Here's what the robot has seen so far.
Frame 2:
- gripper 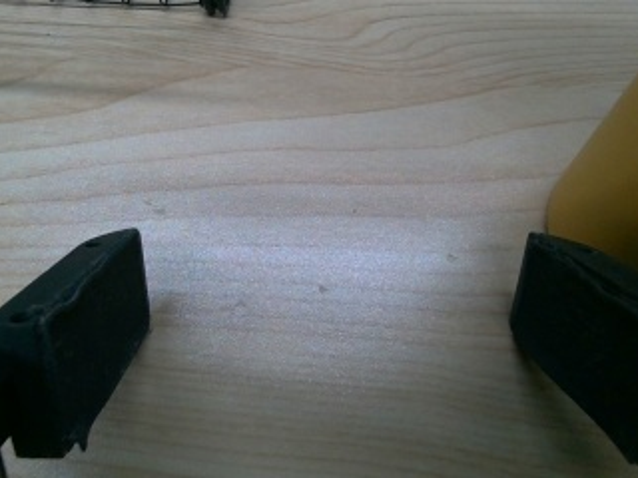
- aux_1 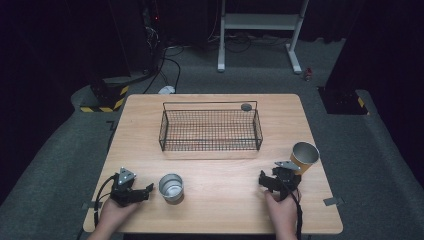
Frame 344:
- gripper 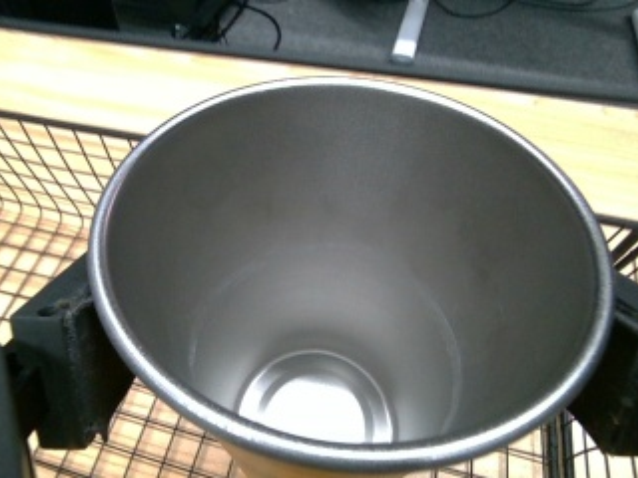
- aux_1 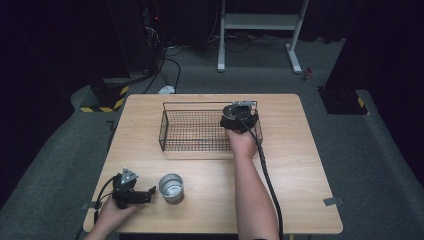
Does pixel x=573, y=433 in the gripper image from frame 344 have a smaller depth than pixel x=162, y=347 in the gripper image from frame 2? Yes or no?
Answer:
No
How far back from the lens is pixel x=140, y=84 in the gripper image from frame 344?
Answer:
About 30.2 centimetres
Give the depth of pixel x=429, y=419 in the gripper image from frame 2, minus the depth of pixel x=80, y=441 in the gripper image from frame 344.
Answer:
2.5 centimetres
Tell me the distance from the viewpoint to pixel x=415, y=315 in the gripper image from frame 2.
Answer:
About 10.2 centimetres
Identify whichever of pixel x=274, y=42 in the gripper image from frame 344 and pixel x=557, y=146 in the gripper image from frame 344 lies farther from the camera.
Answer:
Pixel x=274, y=42 in the gripper image from frame 344
